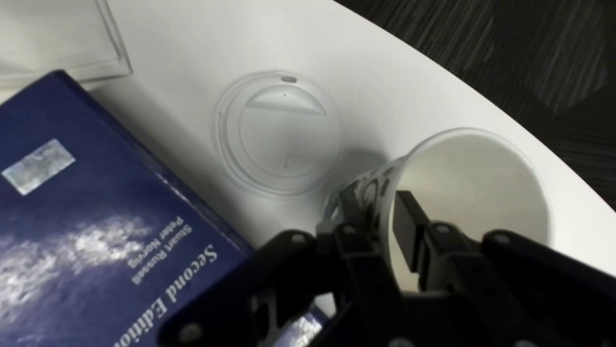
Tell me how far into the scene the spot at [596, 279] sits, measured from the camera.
0.10 meters

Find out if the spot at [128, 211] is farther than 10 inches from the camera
no

